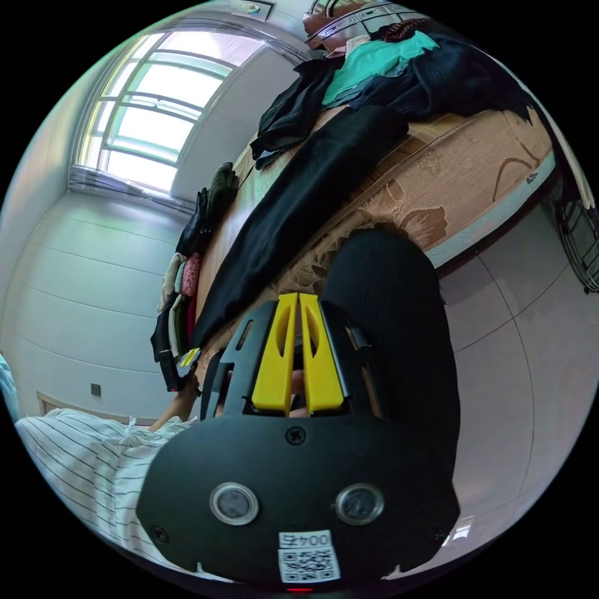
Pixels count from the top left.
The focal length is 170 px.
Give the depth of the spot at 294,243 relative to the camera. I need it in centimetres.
33.0 cm
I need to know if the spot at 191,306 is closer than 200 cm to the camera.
yes
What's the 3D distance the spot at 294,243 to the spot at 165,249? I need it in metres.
2.931 m
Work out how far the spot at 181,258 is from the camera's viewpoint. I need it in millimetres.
1281 mm
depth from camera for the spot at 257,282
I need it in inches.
15.7 in
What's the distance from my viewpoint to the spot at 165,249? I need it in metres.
2.190 m
